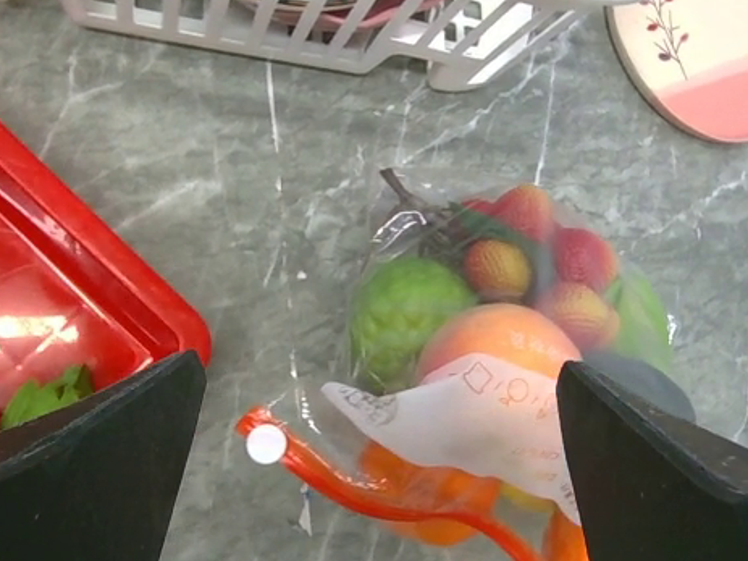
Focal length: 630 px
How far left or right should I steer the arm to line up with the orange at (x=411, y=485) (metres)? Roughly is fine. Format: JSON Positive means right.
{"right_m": 0.01}
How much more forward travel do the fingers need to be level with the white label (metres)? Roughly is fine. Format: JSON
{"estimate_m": 0.04}
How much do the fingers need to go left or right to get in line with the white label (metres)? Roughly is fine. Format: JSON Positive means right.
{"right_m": 0.04}
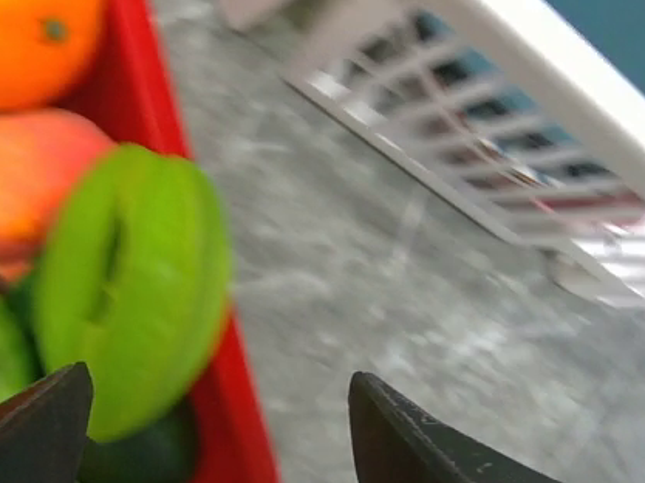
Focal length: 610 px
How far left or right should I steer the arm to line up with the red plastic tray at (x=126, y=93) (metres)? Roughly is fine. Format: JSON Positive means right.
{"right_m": -0.04}
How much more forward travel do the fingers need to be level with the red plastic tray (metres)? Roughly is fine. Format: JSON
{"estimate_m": 0.12}
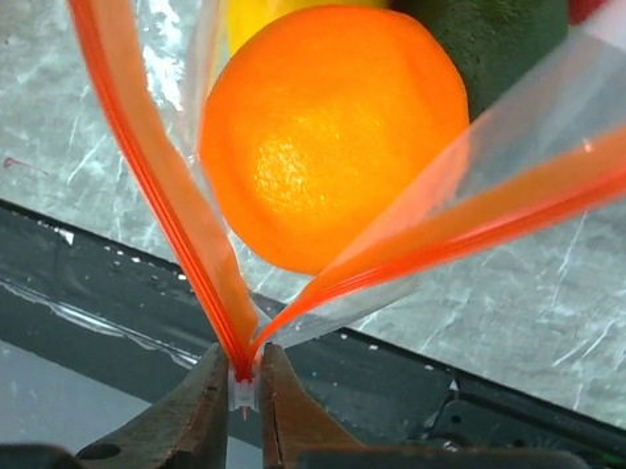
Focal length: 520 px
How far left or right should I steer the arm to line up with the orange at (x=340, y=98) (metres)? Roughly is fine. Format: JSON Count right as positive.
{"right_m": 0.02}
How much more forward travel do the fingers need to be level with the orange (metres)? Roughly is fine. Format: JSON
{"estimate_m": 0.03}
